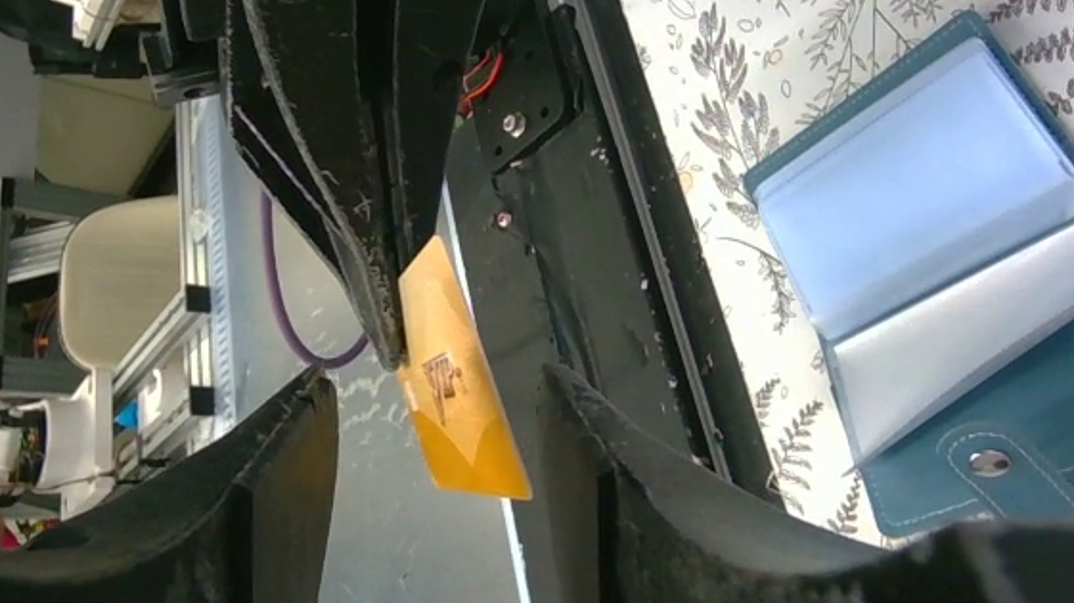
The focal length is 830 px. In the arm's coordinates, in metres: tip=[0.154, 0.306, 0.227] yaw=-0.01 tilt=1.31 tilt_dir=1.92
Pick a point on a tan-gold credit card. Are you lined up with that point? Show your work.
Tan-gold credit card: pixel (454, 404)
Going straight down, the gripper lands at: (913, 416)
Error right in the picture ≈ -0.022 m
Error up in the picture ≈ -0.003 m
Picture right, in the arm's axes = (cos(yaw), sin(yaw)) = (cos(-0.01), sin(-0.01)) = (1.000, -0.010)
Picture up, in the arm's axes = (-sin(yaw), cos(yaw)) = (0.010, 1.000)
Move = error right × picture right + error up × picture up = -0.022 × (1.000, -0.010) + (-0.003) × (0.010, 1.000) = (-0.022, -0.003) m
New position = tip + move = (0.154, 0.306) + (-0.022, -0.003) = (0.132, 0.303) m
Distance to move = √((-0.022)² + (-0.003)²) = 0.022 m
Lined up (within 0.02 m)? 0.022 ≥ 0.02, so no
